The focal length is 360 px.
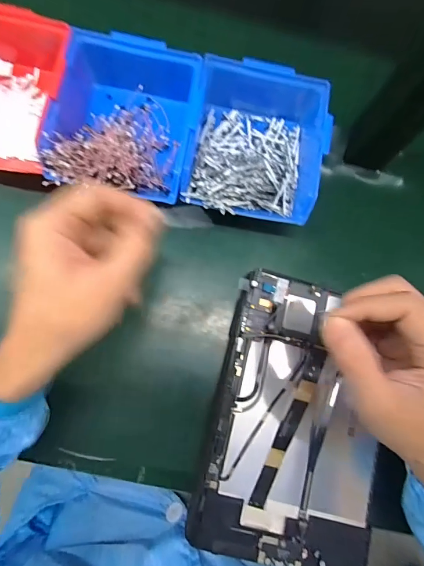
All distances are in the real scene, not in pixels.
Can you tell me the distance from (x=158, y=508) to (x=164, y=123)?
41.2cm

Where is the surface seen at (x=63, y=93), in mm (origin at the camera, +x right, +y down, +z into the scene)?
(-132, -167, 323)

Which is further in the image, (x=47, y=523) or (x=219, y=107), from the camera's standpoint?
(x=47, y=523)

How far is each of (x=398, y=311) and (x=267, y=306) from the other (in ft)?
0.457

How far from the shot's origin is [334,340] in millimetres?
226

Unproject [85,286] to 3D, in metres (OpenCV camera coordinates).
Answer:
(-0.074, 0.002, 0.213)

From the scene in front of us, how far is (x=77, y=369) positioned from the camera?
1.117 ft

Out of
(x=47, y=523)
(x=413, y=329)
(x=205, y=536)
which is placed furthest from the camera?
(x=47, y=523)

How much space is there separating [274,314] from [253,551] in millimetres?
196

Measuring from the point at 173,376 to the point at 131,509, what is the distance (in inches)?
7.03

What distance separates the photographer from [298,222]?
346 mm

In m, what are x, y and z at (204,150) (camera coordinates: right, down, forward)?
(-0.008, -0.138, 0.379)

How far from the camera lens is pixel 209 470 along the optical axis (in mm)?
308

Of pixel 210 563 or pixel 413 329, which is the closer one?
pixel 413 329

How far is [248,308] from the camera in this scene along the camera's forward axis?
340 millimetres

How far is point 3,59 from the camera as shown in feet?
1.228

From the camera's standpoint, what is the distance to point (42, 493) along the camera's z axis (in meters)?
0.447

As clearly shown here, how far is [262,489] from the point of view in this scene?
0.310 metres

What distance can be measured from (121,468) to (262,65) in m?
0.391

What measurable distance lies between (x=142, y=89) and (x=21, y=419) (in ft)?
1.036

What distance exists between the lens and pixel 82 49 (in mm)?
336

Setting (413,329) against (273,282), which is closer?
(413,329)

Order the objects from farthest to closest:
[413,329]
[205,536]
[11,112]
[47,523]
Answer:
[47,523] → [11,112] → [205,536] → [413,329]
